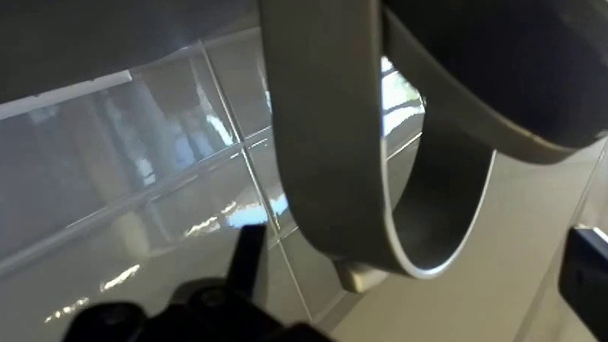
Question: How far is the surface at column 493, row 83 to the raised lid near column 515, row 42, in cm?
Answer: 1.2 centimeters

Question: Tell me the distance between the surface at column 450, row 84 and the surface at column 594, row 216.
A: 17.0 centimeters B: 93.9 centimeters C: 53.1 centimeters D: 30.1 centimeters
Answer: C: 53.1 centimeters

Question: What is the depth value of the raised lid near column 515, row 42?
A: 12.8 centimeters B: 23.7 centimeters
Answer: A: 12.8 centimeters

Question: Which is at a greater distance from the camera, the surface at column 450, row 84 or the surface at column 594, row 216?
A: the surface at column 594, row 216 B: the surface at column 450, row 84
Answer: A: the surface at column 594, row 216

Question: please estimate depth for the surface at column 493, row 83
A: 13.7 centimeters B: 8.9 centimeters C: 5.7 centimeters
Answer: A: 13.7 centimeters

